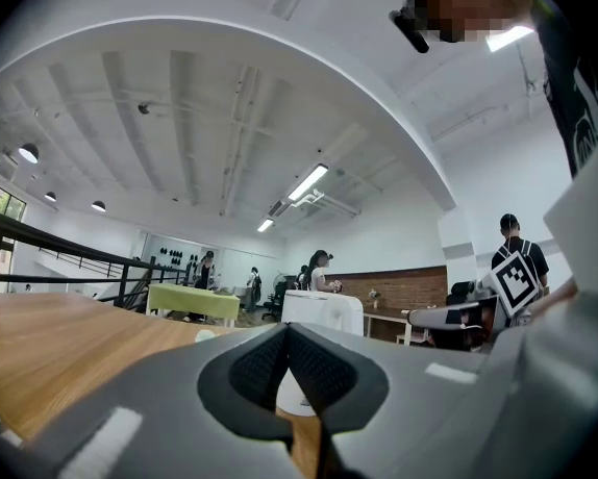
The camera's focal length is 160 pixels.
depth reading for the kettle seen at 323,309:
0.3 metres
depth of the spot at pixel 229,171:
3.5 metres
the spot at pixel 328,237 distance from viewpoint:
4.7 metres
